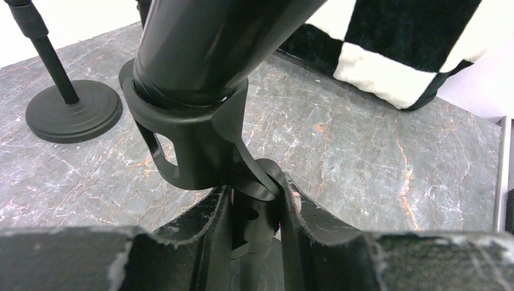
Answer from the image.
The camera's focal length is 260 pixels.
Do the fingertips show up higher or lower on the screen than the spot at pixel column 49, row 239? Higher.
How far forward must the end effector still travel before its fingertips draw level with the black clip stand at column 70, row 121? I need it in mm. 156 mm.
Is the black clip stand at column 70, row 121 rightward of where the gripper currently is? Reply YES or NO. NO
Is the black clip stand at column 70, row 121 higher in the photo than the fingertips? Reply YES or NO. YES.
